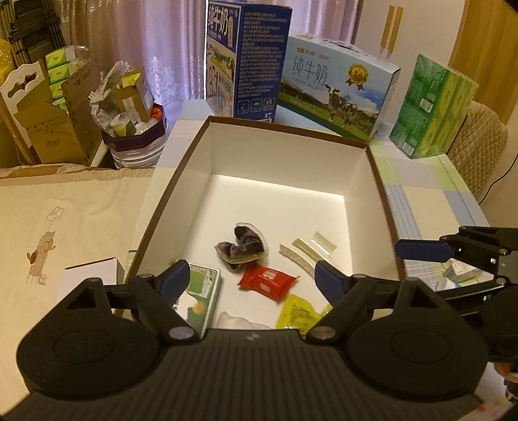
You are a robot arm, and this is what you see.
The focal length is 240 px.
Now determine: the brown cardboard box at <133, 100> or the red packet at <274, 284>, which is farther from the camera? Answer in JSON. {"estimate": "brown cardboard box"}
